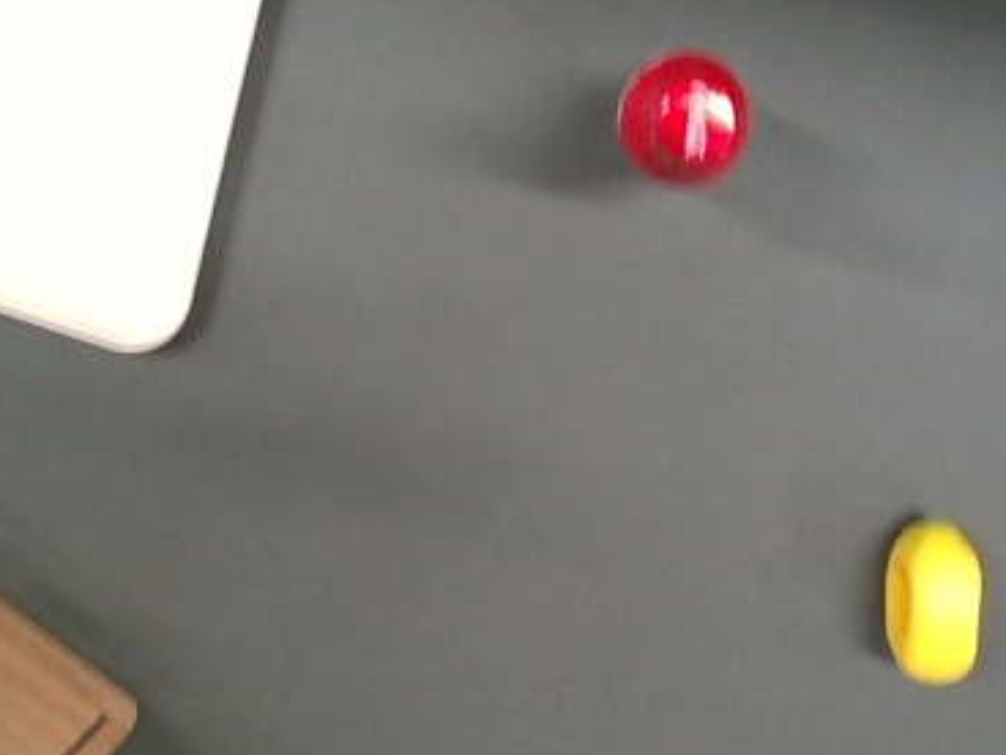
When shrinking the frame from the right edge only, which survives the crop longest, the lemon or the bottle at [679, 121]? Format: JSON Answer: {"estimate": "the bottle"}
Between the lemon and the bottle at [679, 121], which has the larger pixel column number, counting from the image's left edge: the lemon or the bottle at [679, 121]? Format: JSON Answer: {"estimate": "the lemon"}
Treating the image as a 2D array with row 0 at the bottom, is the bottle at [679, 121] in a higher-numbered row than the lemon? Format: JSON Answer: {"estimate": "yes"}
